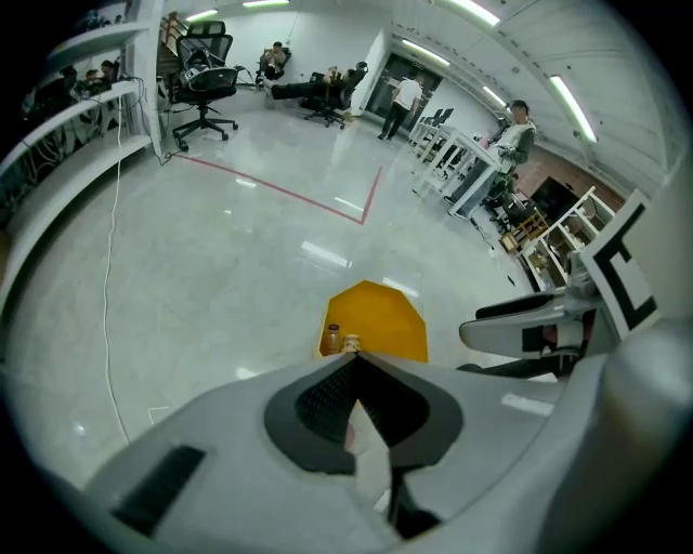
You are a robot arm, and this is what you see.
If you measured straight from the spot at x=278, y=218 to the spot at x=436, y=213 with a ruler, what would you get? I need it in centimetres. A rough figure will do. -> That's roughly 145 cm.
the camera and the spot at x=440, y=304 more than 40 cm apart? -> Yes
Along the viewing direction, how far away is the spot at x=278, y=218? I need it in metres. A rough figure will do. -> The spot at x=278, y=218 sits about 0.72 m away.
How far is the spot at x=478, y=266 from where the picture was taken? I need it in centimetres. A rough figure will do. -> 124 cm, roughly.
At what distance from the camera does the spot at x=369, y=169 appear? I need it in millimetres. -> 1466 mm from the camera.
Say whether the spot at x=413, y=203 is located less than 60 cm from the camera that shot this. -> No
